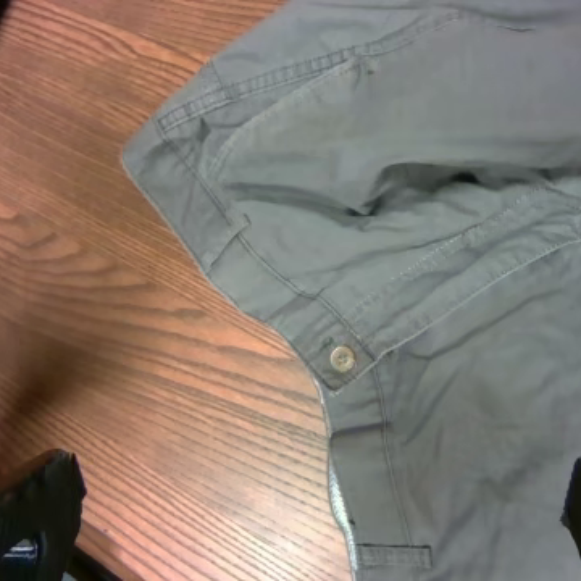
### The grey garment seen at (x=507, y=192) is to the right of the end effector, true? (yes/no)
yes

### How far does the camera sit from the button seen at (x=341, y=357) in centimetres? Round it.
32 cm

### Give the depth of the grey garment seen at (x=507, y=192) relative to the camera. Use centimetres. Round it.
31 cm

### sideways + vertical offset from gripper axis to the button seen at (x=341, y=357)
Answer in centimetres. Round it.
right 1 cm and down 10 cm

